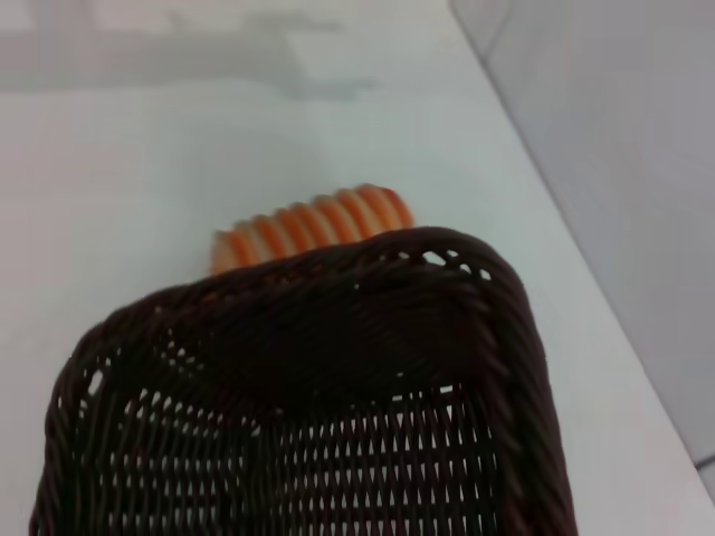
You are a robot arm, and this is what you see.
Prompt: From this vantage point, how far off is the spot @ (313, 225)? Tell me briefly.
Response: It's 43.0 cm away.

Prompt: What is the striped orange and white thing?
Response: It is a ridged, rounded item that looks like a piece of food or a toy, but it is too blurry to be sure.

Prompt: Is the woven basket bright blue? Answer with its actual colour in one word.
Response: Brown

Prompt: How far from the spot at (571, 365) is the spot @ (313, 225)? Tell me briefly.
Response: Close to 21.1 cm.

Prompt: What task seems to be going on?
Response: Possibly moving an item into or out of a basket

